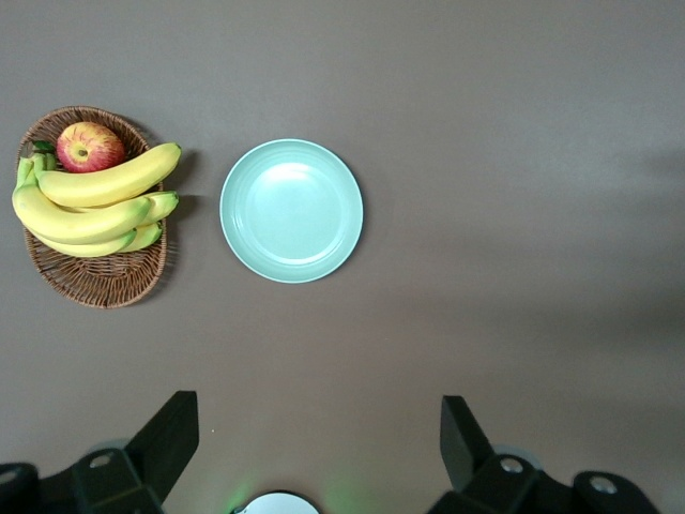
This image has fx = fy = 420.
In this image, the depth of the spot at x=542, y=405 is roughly 64.7 centimetres.
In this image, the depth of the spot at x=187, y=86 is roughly 56.5 centimetres.
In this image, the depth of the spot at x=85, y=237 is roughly 50.3 centimetres.
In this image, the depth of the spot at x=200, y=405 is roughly 67.0 centimetres.
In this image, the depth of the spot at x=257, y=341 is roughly 64.1 centimetres.
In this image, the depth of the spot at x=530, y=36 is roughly 53.7 centimetres.
